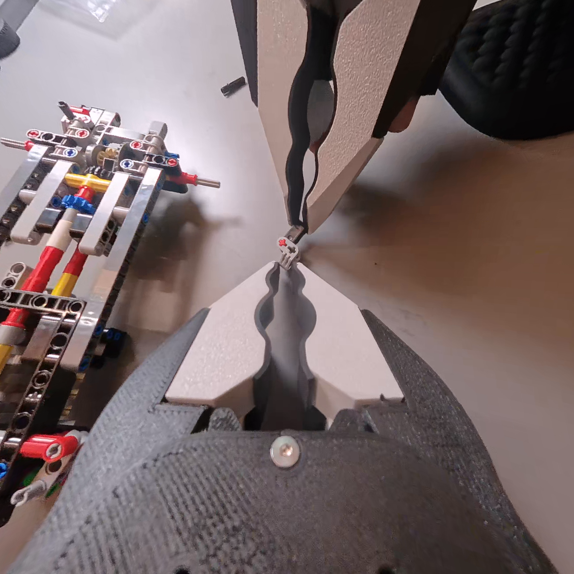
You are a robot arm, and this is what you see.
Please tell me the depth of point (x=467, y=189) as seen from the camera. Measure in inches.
6.6
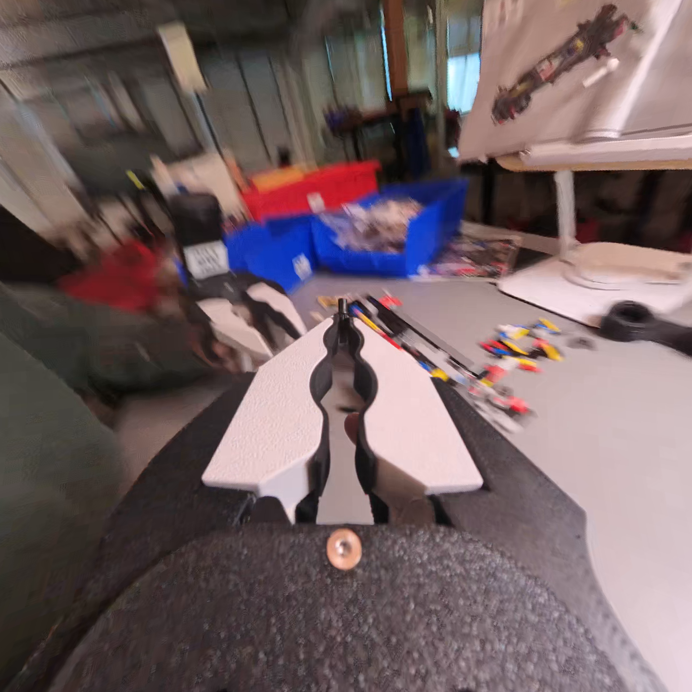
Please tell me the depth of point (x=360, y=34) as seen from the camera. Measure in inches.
194.7
